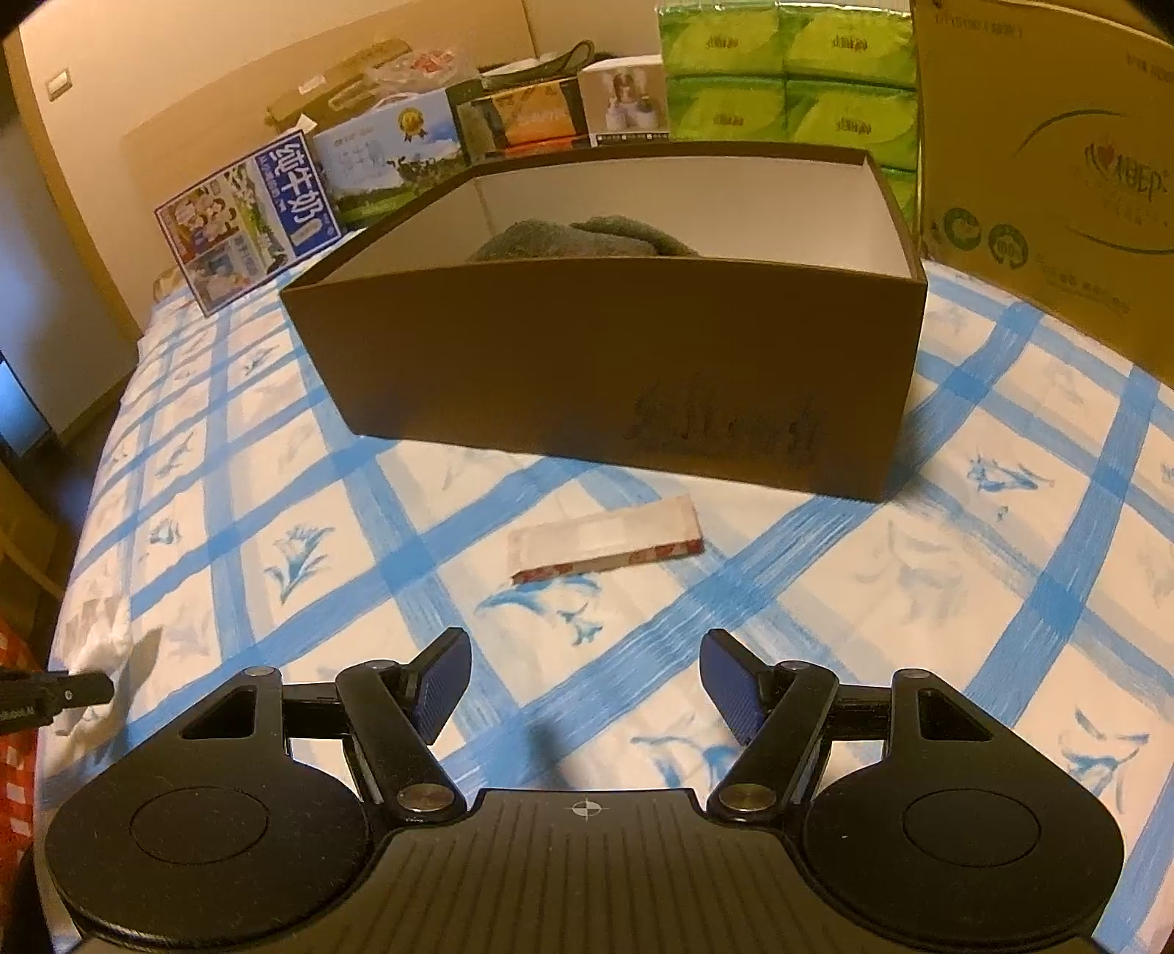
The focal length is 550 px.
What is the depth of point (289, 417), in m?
0.40
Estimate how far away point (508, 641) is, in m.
0.23
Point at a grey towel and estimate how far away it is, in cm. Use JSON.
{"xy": [587, 235], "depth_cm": 30.0}
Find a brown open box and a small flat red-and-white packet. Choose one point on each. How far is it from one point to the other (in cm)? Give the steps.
Brown open box: at (624, 352), depth: about 23.2 cm
Small flat red-and-white packet: at (604, 539), depth: about 25.0 cm
Gap in the image plane: about 8.2 cm
Depth gap = 25.0 - 23.2 = 1.8 cm
Total distance = sqrt(gap in the image plane^2 + depth gap^2) = sqrt(8.2^2 + 1.8^2) = 8.4 cm
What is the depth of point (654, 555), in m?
0.24
